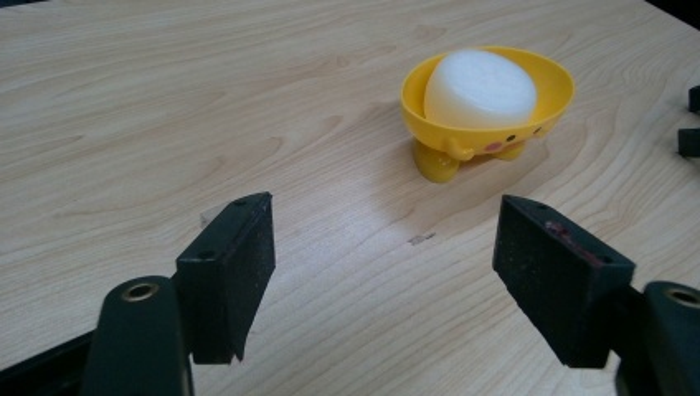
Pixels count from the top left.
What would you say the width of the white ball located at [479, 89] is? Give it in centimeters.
6.5 cm
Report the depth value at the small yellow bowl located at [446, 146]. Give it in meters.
0.213 m
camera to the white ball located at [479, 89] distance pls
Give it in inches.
8.2 in
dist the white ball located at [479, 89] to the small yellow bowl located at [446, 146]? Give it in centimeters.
3.7 cm
